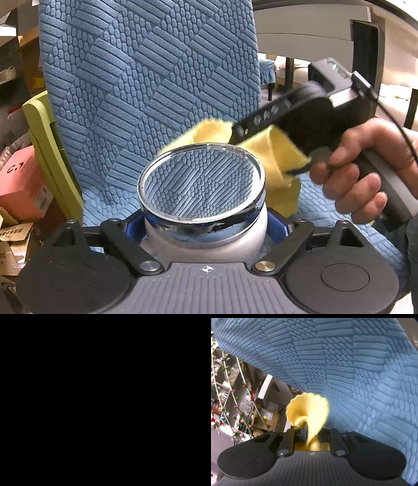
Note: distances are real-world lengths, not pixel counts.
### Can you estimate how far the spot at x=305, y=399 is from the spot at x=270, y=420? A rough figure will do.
roughly 87 cm

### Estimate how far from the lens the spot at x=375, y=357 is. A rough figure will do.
roughly 11 cm

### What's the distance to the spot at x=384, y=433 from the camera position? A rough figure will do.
roughly 10 cm

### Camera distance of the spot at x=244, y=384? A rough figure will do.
roughly 46 cm

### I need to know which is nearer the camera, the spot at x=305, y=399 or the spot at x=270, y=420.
the spot at x=305, y=399

